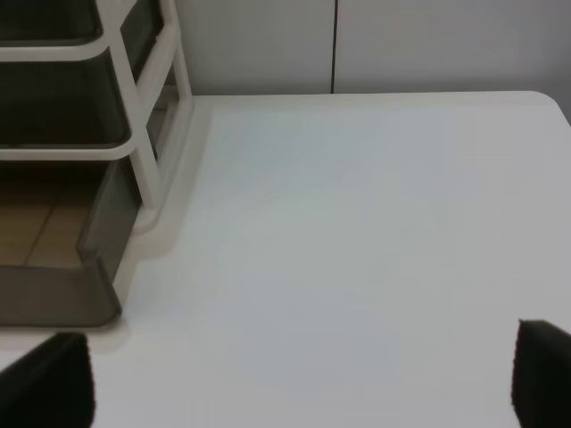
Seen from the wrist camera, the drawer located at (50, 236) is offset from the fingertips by 21.9 centimetres to the left.
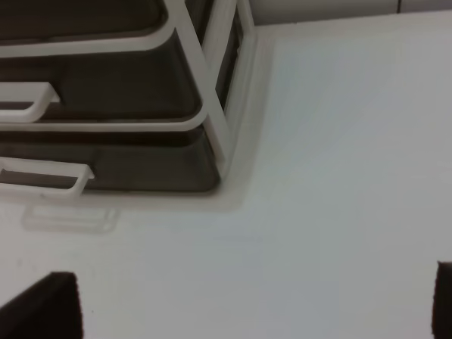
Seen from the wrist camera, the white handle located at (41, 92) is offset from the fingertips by 15.6 centimetres to the left.
